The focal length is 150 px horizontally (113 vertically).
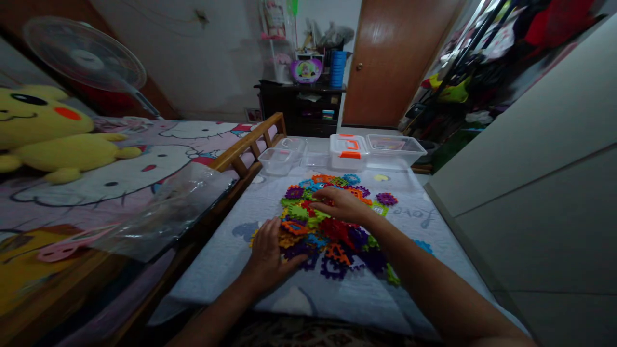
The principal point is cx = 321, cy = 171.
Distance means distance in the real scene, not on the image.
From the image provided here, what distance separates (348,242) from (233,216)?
31.7cm

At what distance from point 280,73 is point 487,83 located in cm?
175.0

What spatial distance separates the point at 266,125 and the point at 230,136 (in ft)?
1.057

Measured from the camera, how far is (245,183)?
25.79 inches

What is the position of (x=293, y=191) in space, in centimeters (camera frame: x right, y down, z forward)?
(-8.9, 8.4, 47.2)

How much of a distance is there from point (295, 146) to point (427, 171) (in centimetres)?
147.4

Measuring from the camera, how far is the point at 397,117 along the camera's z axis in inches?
85.43

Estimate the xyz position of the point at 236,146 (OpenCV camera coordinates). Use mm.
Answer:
(-328, -125, 577)

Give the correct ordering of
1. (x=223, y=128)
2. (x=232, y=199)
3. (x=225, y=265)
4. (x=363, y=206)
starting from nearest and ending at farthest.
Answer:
(x=363, y=206) → (x=225, y=265) → (x=232, y=199) → (x=223, y=128)

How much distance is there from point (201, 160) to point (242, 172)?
0.263 meters

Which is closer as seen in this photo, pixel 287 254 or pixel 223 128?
pixel 287 254

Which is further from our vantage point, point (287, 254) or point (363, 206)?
point (287, 254)

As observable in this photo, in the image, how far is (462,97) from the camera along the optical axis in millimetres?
1244

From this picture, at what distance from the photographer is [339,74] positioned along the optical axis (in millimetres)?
1438

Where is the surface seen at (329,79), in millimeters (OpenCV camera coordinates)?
(87, -1313, 1618)

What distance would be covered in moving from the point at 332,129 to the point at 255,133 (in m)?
1.345

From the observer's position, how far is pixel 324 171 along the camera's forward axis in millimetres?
586

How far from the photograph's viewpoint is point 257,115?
7.849 ft

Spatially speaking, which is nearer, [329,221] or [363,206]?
[363,206]

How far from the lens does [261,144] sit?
2.629ft

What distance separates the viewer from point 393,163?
0.639 meters

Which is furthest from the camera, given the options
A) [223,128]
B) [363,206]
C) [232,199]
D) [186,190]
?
[223,128]

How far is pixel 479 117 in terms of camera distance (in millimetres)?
1039
